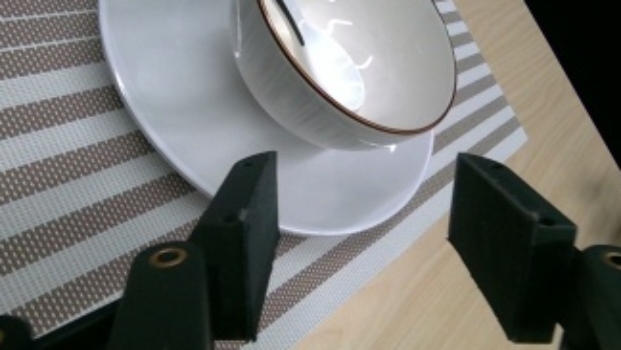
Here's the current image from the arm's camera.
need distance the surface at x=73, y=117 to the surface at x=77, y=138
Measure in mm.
9 mm

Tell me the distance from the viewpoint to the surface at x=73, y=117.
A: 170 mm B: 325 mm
A

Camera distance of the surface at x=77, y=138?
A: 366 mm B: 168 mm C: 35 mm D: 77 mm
B

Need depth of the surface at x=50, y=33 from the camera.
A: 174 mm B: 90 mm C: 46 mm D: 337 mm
A

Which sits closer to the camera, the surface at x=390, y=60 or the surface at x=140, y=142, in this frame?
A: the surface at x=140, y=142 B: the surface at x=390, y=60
A

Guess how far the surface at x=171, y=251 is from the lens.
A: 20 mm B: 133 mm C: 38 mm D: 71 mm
D

